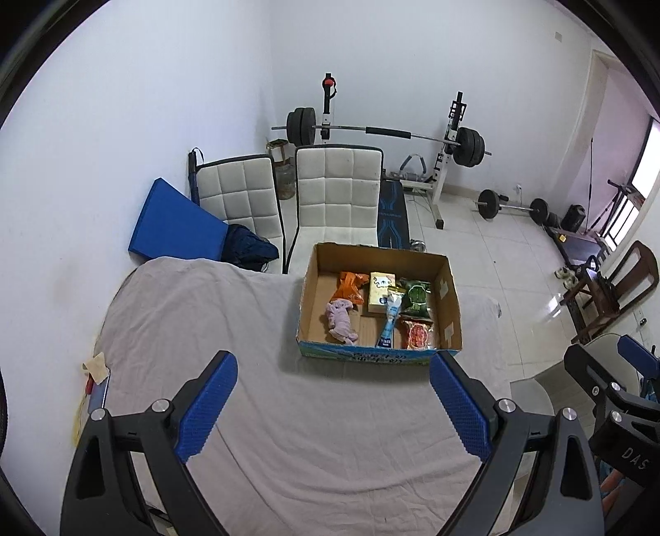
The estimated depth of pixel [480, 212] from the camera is 2095 mm.
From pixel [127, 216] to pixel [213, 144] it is 671 mm.
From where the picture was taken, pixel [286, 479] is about 378 mm away.
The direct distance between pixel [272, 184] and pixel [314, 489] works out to 1093 mm.
